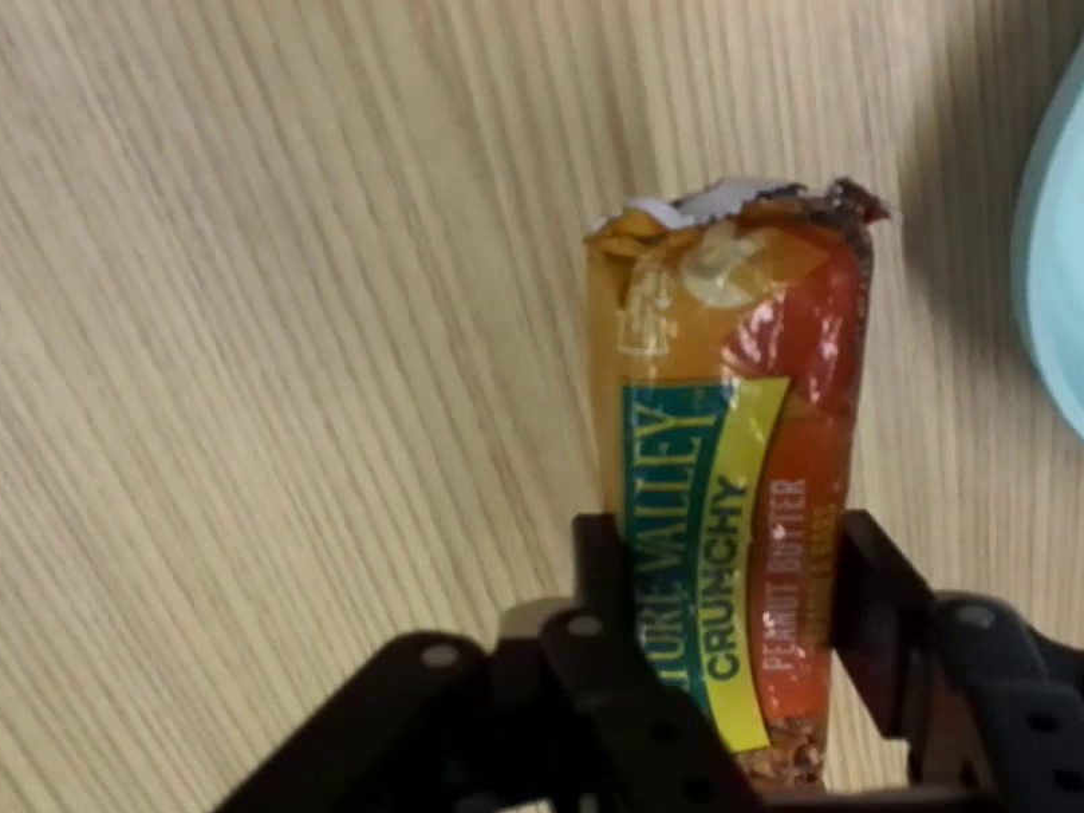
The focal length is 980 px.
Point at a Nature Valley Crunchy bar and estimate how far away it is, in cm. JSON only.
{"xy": [730, 269], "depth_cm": 12.8}
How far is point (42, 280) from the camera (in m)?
0.203
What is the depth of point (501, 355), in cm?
21.6
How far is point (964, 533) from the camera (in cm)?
24.4
